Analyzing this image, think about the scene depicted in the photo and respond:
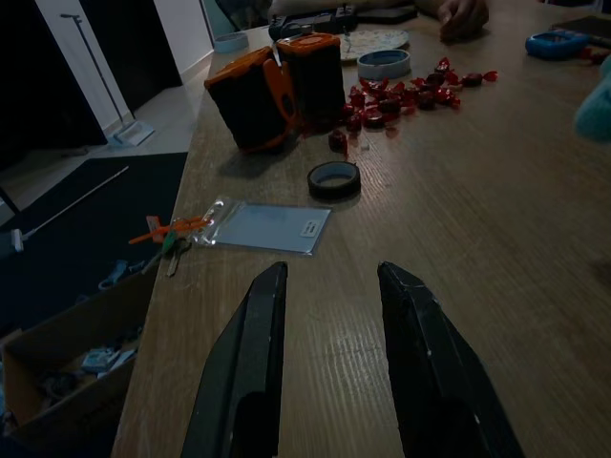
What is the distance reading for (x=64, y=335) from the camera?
3.288 feet

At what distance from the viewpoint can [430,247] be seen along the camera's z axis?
10.63 inches

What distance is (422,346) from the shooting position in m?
0.08

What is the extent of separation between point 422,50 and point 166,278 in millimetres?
562

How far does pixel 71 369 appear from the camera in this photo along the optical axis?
100.0 cm

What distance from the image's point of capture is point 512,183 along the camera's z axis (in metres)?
0.31

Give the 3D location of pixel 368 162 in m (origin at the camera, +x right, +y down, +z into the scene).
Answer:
(0.057, -0.065, 0.376)

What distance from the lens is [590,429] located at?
0.17 metres

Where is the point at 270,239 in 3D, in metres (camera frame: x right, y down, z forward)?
(-0.030, 0.007, 0.304)

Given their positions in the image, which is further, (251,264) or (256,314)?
(251,264)

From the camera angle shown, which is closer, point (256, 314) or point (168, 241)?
point (256, 314)

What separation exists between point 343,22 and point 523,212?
679mm

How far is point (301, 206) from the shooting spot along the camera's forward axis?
333 millimetres

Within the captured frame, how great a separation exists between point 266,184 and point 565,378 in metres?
0.28

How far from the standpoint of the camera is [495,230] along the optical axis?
27.2cm

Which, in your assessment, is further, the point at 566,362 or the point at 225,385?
the point at 566,362

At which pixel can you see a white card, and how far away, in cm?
[269, 226], 31.7 cm

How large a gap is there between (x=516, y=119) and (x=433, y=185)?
14.8 cm
